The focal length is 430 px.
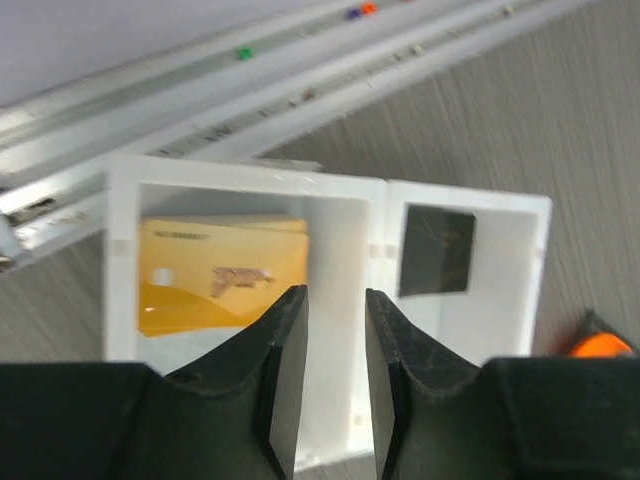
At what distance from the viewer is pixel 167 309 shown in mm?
219

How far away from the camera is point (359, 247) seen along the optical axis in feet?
0.700

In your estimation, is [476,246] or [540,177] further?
[540,177]

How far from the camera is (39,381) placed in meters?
0.034

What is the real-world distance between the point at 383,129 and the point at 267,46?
0.323 ft

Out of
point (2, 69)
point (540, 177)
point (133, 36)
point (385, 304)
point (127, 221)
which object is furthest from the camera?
point (540, 177)

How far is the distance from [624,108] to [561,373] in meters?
0.476

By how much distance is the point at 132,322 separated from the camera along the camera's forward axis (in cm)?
17.3

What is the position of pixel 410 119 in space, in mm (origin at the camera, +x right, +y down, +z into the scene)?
(64, -85, 301)

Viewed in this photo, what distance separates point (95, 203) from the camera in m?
0.246

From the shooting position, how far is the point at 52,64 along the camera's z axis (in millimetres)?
253

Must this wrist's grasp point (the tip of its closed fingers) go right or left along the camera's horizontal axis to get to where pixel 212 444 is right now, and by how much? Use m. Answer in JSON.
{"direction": "left", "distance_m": 0.018}

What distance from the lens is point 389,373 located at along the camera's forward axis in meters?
0.075

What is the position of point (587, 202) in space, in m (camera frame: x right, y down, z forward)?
(0.253, -0.035, 0.393)

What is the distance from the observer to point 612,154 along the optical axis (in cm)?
39.9

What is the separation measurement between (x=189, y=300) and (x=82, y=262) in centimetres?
6.2

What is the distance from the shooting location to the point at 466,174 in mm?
328

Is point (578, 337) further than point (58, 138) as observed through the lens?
Yes

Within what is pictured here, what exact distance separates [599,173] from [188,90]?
1.212 feet

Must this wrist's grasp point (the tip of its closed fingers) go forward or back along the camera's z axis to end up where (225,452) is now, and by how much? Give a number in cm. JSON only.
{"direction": "back", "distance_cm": 9.2}

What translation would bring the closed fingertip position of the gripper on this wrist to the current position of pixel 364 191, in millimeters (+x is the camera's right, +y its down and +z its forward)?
(17, -42, 55)

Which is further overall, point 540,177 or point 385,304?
point 540,177

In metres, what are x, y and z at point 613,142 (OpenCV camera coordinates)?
(0.282, -0.094, 0.397)

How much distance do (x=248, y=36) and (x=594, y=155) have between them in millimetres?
324

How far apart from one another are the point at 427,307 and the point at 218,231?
0.176m

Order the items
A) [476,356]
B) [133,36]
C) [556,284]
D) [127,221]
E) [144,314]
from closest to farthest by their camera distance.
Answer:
[127,221] → [144,314] → [133,36] → [476,356] → [556,284]

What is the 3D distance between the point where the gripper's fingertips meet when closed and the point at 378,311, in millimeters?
37
